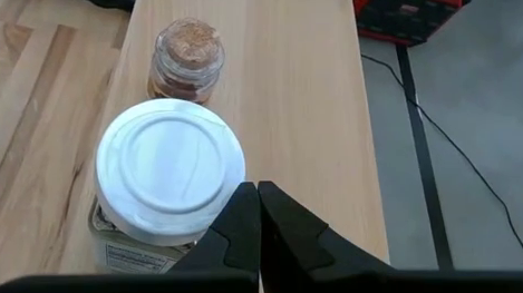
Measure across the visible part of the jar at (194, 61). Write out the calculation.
Physical size ~ 3.9 cm
Endpoints: (153, 54), (222, 66)
Size in pixels = sqrt((222 - 153)**2 + (66 - 54)**2) = 70 px
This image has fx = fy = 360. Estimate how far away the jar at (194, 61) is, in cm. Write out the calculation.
Depth = focal length * physical size / size in pixels = 360 * 3.9 / 70 = 20.1 cm
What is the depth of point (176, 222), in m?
0.103
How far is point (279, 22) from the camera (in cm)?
31.2
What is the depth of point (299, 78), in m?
0.288
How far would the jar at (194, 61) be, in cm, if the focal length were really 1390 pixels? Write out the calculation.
Depth = focal length * physical size / size in pixels = 1390 * 3.9 / 70 = 77.4 cm
